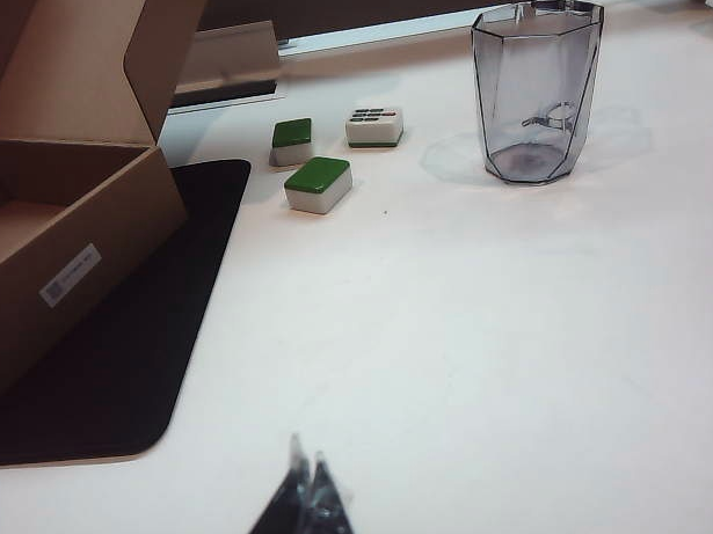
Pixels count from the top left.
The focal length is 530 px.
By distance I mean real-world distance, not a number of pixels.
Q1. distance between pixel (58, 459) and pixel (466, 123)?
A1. approx 386 mm

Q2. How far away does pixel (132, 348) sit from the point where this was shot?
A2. 293 mm from the camera.

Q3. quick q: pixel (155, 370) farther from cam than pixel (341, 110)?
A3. no

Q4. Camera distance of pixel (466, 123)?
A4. Pixel (466, 123) sits about 464 mm away.

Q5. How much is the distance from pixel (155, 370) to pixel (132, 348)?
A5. I'd say 27 mm.

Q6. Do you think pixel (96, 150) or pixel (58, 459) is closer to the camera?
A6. Pretty sure it's pixel (58, 459).

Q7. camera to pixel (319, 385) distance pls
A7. 257 mm, roughly.

